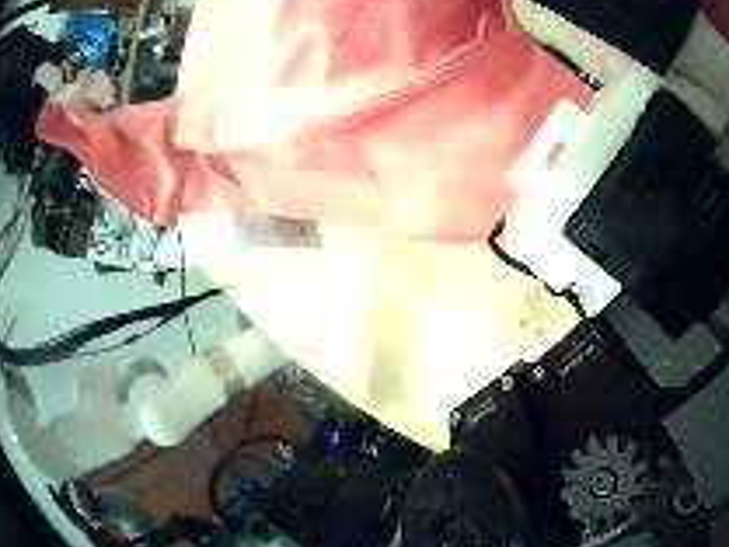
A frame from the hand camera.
Q1. i need the depth for the surface at (531,304)
Give it in inches. A rough figure will do. Just the number.
A1. 7

Q2. i need the depth for the surface at (378,301)
Give it in inches. A rough figure will do. Just the number.
A2. 11

Q3. i need the depth for the surface at (490,371)
Give it in inches. A rough figure will do. Just the number.
A3. 9

Q4. i need the depth for the surface at (416,325)
Give it in inches. A rough figure will do. Just the number.
A4. 11

Q5. i need the depth for the surface at (315,402)
Give it in inches. A rough figure will do. Just the number.
A5. 23

